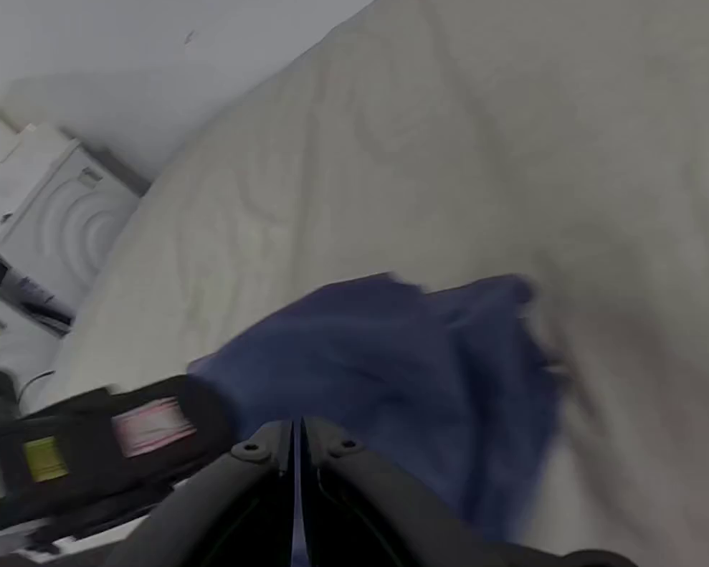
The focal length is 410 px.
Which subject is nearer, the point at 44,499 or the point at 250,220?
the point at 44,499

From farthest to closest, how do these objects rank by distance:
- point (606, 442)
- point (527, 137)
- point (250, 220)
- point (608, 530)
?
point (250, 220) > point (527, 137) > point (606, 442) > point (608, 530)

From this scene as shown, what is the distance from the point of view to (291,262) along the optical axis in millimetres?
395

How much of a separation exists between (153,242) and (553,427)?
81.0cm

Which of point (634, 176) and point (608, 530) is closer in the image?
point (608, 530)

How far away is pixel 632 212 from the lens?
0.20 m

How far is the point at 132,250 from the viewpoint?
2.868 feet

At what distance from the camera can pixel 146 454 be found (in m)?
0.14

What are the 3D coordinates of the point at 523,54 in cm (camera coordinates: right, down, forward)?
(17.1, -21.4, 33.5)

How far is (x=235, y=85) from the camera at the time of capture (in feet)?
3.83

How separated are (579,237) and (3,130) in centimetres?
165.1

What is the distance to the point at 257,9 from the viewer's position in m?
0.97

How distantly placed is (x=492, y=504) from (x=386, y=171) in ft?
0.98

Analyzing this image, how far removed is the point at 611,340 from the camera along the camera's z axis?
0.18m

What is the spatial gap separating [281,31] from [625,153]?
3.635 feet

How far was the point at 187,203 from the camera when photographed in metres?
0.77

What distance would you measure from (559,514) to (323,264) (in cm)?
26.9

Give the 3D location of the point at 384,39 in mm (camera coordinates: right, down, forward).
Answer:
(60, -401, 597)

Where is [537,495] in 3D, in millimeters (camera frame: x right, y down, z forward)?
(86, 98, 163)

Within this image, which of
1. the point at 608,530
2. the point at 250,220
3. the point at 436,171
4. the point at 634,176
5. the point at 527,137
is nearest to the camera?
the point at 608,530

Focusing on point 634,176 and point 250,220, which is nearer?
point 634,176

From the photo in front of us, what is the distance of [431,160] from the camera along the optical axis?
1.124ft

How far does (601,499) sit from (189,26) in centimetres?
136.6
